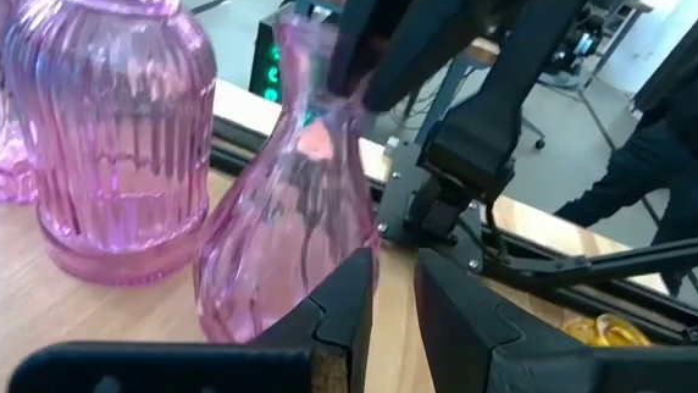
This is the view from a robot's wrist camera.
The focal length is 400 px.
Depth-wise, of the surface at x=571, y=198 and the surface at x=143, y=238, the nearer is the surface at x=143, y=238.
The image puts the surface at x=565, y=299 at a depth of 17.3 inches.
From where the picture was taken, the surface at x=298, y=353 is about 1.4 inches away.
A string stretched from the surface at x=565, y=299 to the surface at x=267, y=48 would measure 68.9 inches.
